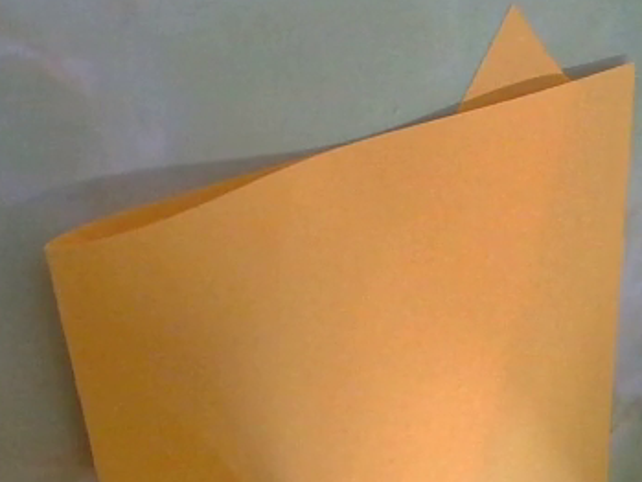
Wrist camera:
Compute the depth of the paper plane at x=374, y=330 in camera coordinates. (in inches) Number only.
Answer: 3.7
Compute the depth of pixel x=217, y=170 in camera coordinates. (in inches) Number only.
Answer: 2.9
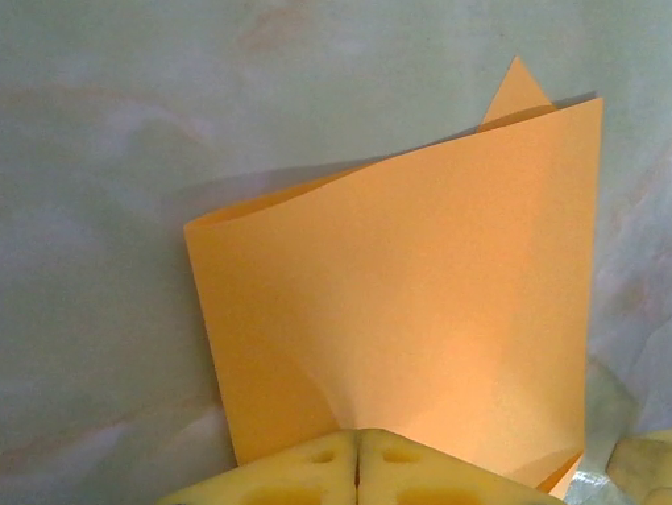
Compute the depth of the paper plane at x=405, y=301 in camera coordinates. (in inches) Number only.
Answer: 3.6
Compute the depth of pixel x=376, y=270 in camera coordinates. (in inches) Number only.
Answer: 3.4
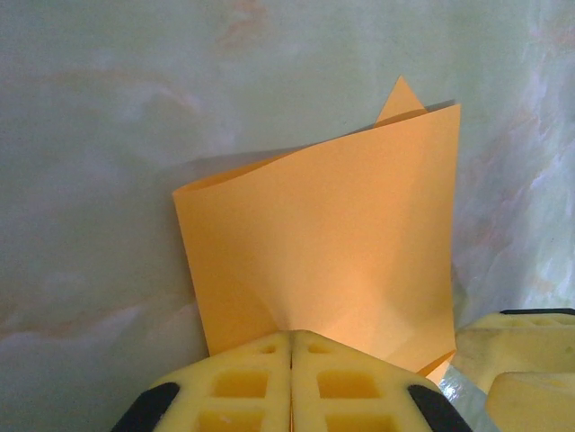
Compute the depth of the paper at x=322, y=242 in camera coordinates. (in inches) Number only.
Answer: 3.6
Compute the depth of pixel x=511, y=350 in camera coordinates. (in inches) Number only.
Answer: 5.7
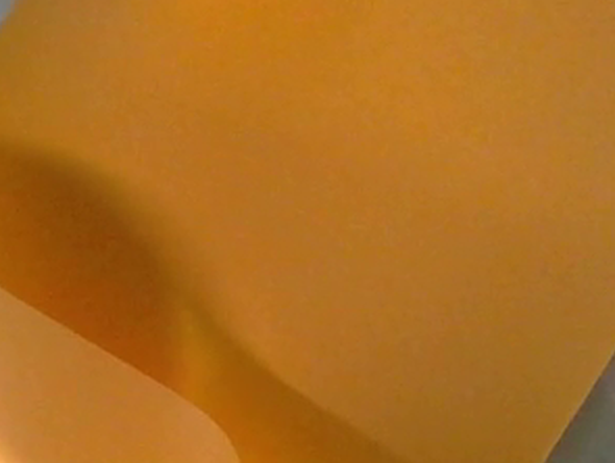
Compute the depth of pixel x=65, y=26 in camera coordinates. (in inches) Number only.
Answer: 4.6
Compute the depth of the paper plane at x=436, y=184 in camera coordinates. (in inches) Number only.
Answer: 3.9
